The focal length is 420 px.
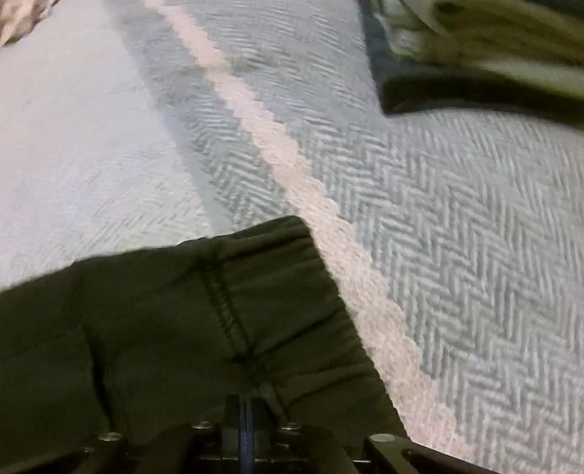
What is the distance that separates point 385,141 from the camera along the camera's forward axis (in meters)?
0.251

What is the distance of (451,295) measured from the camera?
182mm

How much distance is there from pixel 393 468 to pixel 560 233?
0.192 m

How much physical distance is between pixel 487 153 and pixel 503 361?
0.136m

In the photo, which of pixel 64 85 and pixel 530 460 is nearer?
pixel 530 460

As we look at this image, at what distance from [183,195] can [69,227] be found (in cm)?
7.2

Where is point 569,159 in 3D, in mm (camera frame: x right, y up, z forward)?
(190, 60, 236)

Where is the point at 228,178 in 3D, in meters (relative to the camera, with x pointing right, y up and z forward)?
(-0.035, 0.034, 0.236)

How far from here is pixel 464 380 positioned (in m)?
0.157

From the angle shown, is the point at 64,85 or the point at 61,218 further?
the point at 64,85

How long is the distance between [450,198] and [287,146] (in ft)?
0.329

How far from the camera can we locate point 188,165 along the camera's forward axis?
0.807 ft

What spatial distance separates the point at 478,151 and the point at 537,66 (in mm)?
87

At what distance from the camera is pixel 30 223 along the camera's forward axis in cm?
23.0

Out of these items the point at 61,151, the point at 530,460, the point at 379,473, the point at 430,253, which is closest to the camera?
the point at 379,473

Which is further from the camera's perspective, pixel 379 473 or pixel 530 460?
pixel 530 460

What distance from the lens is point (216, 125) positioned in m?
0.266

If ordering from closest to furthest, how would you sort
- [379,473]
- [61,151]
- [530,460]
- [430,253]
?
[379,473], [530,460], [430,253], [61,151]

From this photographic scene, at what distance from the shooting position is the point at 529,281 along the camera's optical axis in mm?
183

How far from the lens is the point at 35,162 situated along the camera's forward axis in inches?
10.52

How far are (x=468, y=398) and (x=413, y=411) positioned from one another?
2.5 centimetres

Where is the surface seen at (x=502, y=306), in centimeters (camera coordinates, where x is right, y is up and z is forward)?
(10.0, -2.9, 17.7)

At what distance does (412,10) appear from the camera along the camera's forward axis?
0.246 metres
